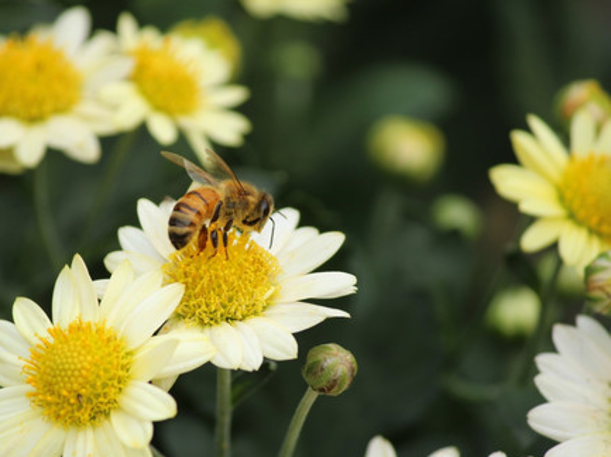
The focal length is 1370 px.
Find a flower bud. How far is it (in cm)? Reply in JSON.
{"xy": [407, 147], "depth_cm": 23.0}
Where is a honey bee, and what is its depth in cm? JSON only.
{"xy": [216, 205], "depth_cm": 16.6}
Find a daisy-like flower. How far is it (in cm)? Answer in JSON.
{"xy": [82, 380], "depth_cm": 15.4}
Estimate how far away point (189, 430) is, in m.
0.193
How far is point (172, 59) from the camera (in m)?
0.208
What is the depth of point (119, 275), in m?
0.160
